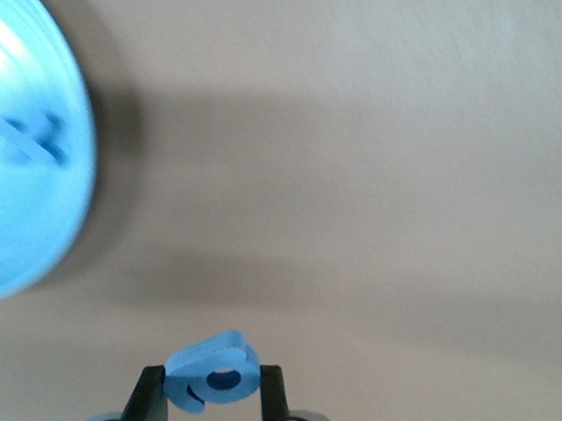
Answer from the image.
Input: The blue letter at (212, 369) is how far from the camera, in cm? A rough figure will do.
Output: Around 14 cm.
